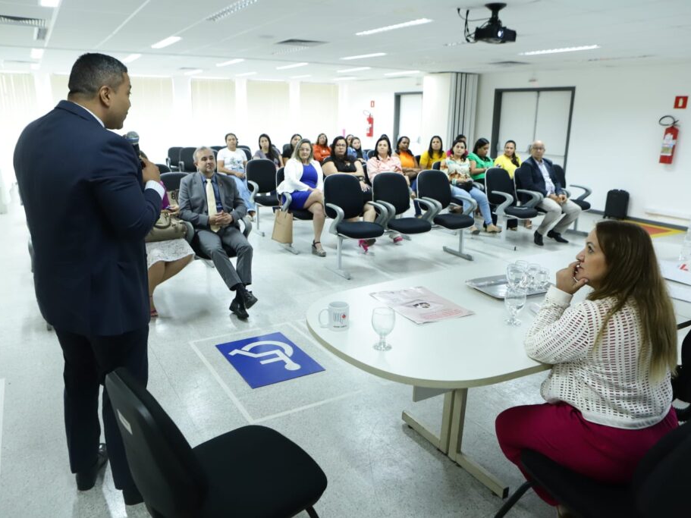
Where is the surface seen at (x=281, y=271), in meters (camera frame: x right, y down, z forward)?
(-0.64, 0.12, 5.25)

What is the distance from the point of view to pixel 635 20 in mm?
4924

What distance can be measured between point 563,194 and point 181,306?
4972 mm

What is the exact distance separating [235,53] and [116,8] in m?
3.83

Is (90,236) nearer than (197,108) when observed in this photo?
Yes

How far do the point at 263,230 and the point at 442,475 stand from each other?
524 centimetres

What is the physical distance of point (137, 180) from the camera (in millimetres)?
1661

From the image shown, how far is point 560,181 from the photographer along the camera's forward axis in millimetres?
7209

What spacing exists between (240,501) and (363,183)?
5.85 metres

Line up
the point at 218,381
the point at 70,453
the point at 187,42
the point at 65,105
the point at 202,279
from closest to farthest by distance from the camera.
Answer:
the point at 65,105, the point at 70,453, the point at 218,381, the point at 202,279, the point at 187,42

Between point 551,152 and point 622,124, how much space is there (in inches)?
61.1

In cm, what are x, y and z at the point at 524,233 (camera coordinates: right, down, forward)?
(250, -36, 725)

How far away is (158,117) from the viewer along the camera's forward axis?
554 inches

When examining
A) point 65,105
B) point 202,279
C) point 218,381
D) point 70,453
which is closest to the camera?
point 65,105

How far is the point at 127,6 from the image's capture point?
4.94m

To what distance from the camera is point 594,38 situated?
603 centimetres

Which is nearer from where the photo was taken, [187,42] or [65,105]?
[65,105]

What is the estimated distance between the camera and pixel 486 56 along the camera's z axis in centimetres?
828

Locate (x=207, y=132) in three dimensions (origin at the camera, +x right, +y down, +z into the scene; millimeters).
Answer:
(-3932, -3606, 14794)

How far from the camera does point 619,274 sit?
1.59 meters

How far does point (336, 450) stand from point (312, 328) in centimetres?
81

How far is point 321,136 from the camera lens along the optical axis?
8.50 metres

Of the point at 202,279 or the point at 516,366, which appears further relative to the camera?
the point at 202,279
